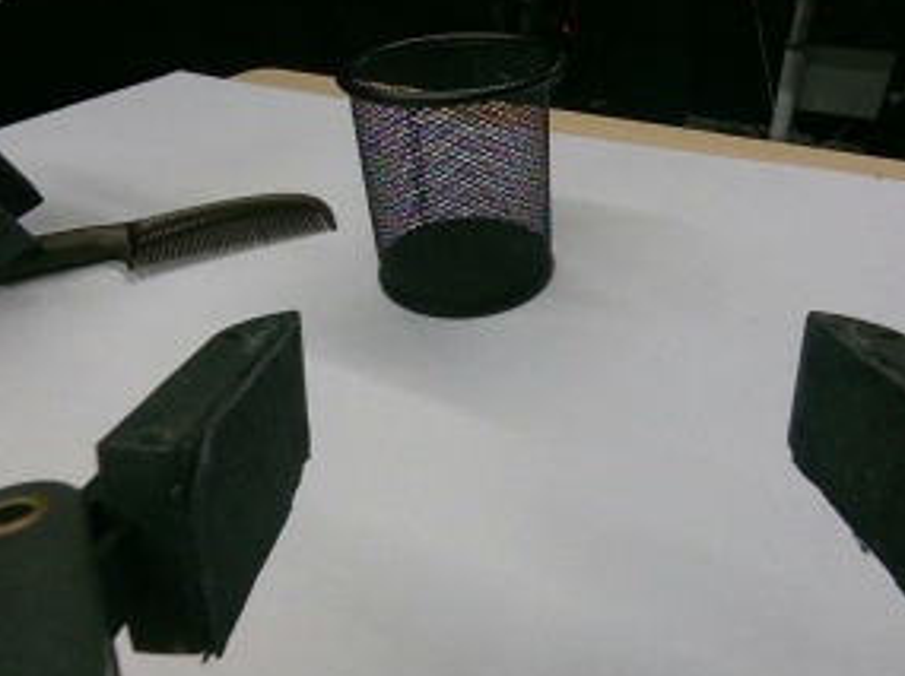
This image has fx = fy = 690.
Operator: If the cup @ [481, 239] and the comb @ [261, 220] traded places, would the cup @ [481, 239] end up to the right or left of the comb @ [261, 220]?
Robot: left
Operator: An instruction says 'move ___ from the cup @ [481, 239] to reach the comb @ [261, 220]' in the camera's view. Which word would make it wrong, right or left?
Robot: right
